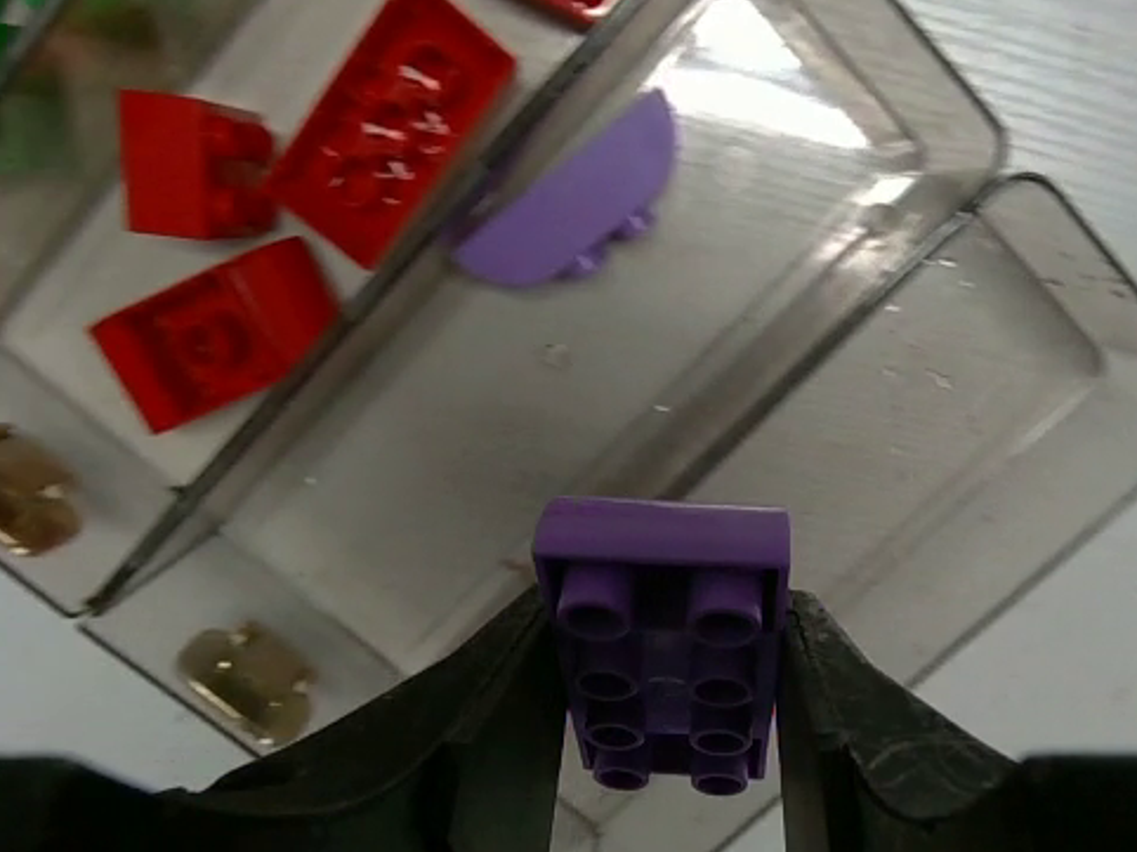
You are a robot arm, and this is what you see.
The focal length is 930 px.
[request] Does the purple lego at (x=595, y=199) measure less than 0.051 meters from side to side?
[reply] Yep.
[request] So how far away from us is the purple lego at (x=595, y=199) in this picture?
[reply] 22 centimeters.
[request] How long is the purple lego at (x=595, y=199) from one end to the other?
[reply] 5 centimeters.
